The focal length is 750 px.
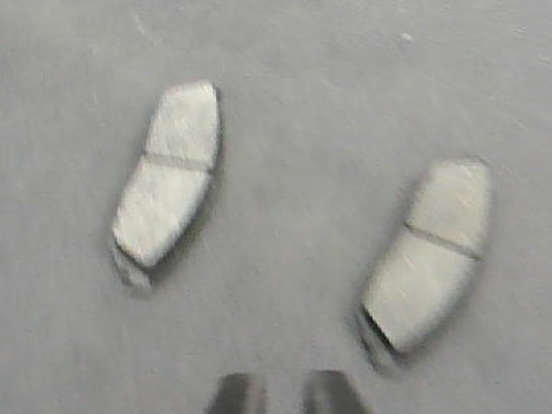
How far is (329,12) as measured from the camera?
0.410 metres

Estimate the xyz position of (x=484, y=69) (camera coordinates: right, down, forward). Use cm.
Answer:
(10.7, -7.0, 39.0)

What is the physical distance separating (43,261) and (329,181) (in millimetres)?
134

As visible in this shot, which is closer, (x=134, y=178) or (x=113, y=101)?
(x=134, y=178)

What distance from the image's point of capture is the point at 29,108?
37.6cm

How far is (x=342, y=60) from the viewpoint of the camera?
393 mm

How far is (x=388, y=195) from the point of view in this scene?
350 millimetres

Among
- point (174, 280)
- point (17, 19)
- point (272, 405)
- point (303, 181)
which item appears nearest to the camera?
point (272, 405)

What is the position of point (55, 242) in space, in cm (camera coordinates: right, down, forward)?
(-9.8, 1.6, 33.6)

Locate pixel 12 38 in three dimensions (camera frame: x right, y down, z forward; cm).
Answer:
(-13.6, -8.7, 39.9)

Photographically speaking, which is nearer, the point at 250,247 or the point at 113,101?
the point at 250,247

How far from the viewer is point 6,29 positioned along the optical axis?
402 millimetres

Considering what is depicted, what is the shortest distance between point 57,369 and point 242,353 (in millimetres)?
75

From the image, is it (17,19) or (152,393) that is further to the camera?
(17,19)

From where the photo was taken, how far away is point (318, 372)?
305mm

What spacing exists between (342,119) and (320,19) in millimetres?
68

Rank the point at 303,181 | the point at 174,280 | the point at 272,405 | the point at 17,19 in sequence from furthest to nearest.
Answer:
the point at 17,19, the point at 303,181, the point at 174,280, the point at 272,405

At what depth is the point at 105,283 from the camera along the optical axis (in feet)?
1.071

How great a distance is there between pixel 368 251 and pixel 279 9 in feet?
0.501

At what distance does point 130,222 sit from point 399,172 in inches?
4.99

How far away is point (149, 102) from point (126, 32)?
0.049m

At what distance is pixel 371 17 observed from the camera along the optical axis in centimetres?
40.9

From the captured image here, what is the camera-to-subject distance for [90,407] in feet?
0.978
